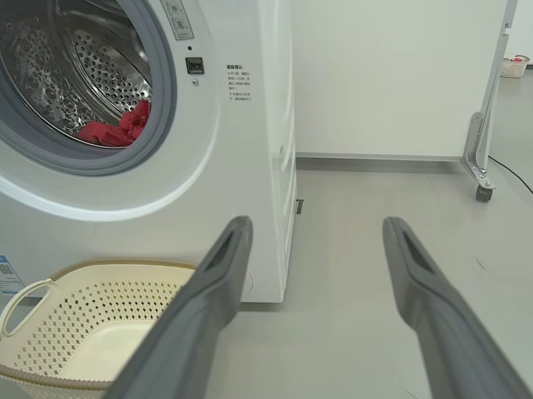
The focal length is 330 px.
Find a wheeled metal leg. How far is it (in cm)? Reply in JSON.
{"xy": [478, 120], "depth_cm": 106.2}
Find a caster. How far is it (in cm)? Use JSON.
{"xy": [484, 191], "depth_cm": 101.4}
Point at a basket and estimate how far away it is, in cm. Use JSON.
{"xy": [63, 354], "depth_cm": 56.2}
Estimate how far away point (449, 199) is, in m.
1.052
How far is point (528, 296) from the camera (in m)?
0.702
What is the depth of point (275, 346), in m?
0.619
